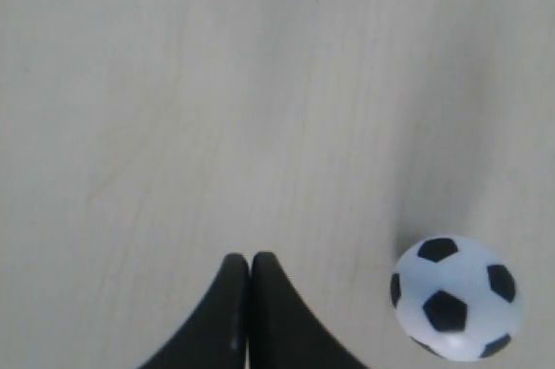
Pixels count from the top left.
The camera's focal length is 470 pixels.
Operator: the soccer ball how wide
Answer in a sentence.
Robot: The soccer ball is approximately 3.2 centimeters in width.
